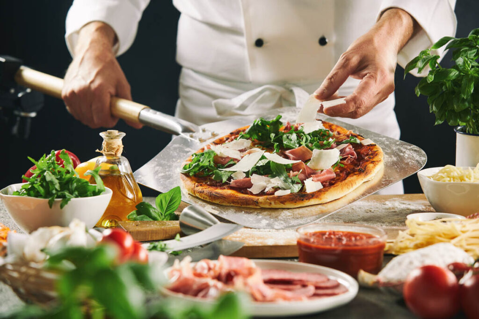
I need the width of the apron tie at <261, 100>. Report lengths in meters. It's about 0.046 meters across.
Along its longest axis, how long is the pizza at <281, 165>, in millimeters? 294 millimeters, roughly.
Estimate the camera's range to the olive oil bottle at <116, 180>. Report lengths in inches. I'd say 41.2 inches.
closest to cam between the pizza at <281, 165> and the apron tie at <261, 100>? Should be the pizza.
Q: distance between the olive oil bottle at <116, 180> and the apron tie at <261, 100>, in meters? It comes to 0.432 meters.
